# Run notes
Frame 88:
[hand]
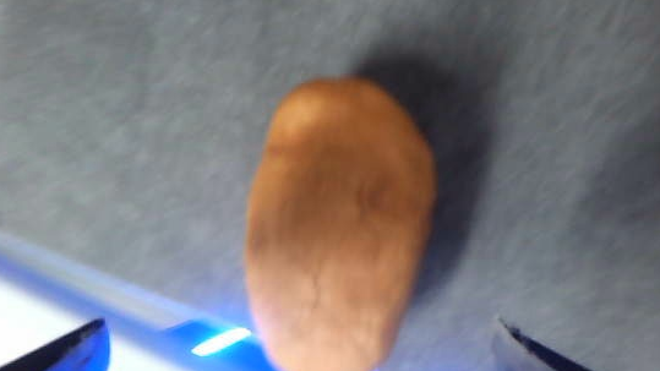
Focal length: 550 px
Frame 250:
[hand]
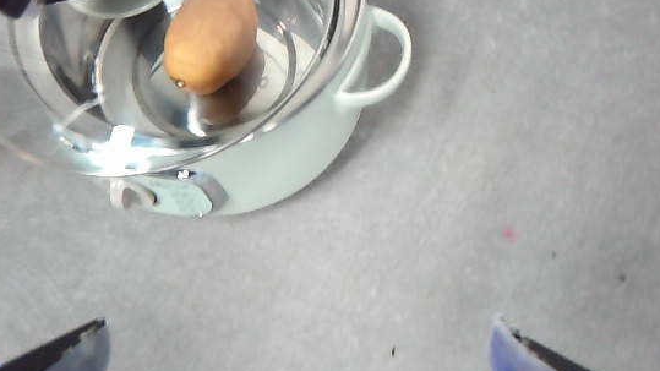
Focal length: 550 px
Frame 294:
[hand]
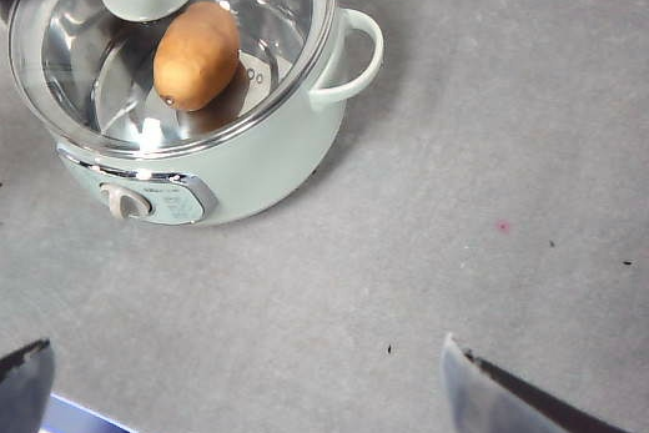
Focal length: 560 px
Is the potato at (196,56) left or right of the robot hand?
Compared with the jaws, the potato at (196,56) is off to the left.
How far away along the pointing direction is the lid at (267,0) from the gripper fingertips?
In the pointing direction, the distance still to close between the jaws and the lid at (267,0) is 403 mm.
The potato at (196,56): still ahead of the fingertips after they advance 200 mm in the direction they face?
Yep
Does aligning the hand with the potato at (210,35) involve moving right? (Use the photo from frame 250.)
Nope
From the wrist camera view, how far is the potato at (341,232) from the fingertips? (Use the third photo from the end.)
The straight-line distance between the gripper tips and the potato at (341,232) is 33 mm.
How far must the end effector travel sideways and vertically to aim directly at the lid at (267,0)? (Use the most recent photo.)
To face the lid at (267,0) head-on, the hand should translate 8 mm right and 94 mm up.
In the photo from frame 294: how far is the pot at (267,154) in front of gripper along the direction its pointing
Measured along the approach axis, the fingertips are short of the pot at (267,154) by 278 mm.
